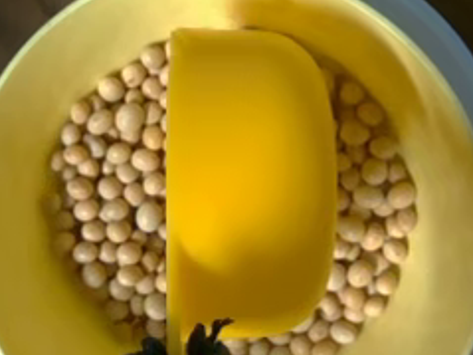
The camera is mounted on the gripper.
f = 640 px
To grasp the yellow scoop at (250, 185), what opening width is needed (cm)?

around 3.2cm

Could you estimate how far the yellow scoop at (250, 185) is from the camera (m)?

around 0.115m

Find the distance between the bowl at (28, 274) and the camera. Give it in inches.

around 6.7in

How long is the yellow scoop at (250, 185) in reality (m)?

around 0.060m

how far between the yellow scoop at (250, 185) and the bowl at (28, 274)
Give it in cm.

around 7.8cm

